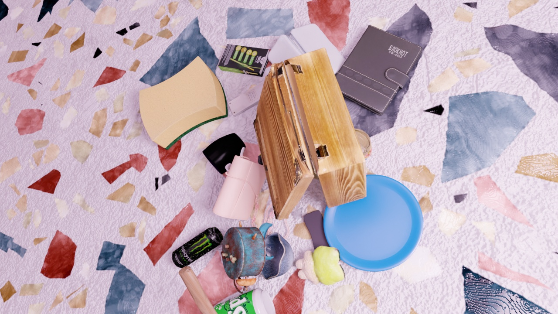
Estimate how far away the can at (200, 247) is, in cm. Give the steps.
Opposite edges: (173, 262), (220, 232)
Real size parallel to the image plane ≈ 14.6 cm
Size in the image = √((220 − 173)² + (262 − 232)²) = 56 px
Focal length ≈ 400 px
Distance from the camera = focal length × real size ÷ size in the image = 400 × 14.6 ÷ 56 = 104.3 cm
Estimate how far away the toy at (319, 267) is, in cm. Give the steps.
Opposite edges: (295, 264), (340, 264)
Real size parallel to the image plane ≈ 10.5 cm
Size in the image = 340 − 295 = 45 px
Distance from the camera = focal length × real size ÷ size in the image = 400 × 10.5 ÷ 45 = 93.3 cm
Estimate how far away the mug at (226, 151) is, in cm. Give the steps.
Opposite edges: (211, 164), (241, 138)
Real size parallel to the image plane ≈ 10.6 cm
Size in the image = √((241 − 211)² + (164 − 138)²) = 40 px
Distance from the camera = focal length × real size ÷ size in the image = 400 × 10.6 ÷ 40 = 106.0 cm
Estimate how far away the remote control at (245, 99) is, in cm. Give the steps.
Opposite edges: (228, 107), (262, 87)
Real size parallel to the image plane ≈ 11.5 cm
Size in the image = √((262 − 228)² + (107 − 87)²) = 39 px
Distance from the camera = focal length × real size ÷ size in the image = 400 × 11.5 ÷ 39 = 117.9 cm
